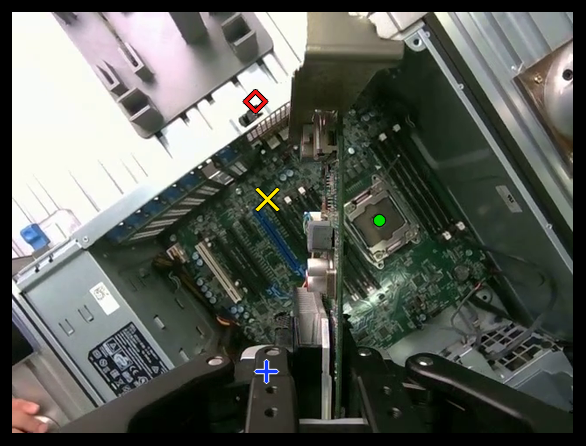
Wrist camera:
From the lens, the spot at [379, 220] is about 42.9 centimetres away.
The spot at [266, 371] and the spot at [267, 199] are 34.2 centimetres apart.
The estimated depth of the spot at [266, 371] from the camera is 9.5 centimetres.
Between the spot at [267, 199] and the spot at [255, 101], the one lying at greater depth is the spot at [267, 199].
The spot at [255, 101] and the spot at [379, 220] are 22.6 centimetres apart.
